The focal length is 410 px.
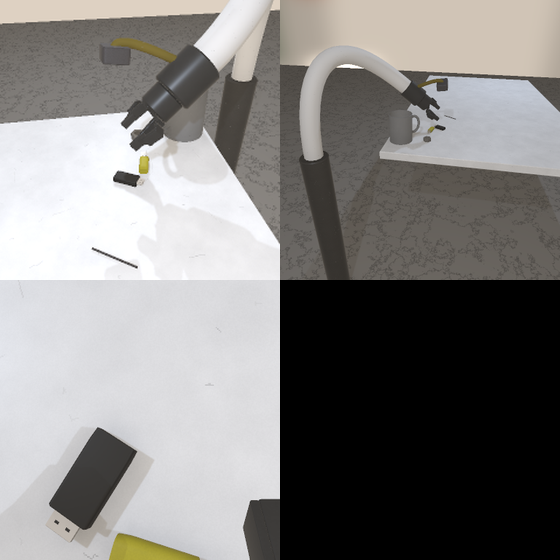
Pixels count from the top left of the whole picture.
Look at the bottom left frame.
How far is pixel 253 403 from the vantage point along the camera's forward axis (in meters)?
0.185

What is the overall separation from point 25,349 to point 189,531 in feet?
0.391

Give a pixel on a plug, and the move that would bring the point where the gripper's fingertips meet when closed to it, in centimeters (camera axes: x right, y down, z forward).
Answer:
(88, 484), offset (-1.3, 0.3, 7.0)

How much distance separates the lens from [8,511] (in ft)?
0.654

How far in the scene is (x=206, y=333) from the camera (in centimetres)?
19.3

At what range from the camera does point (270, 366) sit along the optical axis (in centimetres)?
18.6

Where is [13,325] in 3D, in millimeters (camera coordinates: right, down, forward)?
(-65, -48, 212)

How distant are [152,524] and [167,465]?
2.7 cm

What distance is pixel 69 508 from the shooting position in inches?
7.24

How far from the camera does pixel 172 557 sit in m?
0.172

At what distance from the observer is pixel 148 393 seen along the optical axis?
194mm

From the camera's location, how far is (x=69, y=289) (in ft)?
0.684

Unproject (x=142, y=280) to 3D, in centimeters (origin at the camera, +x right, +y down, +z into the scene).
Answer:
(0.1, -6.8, 20.2)

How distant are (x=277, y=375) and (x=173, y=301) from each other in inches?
2.37

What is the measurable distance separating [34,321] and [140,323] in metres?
0.055
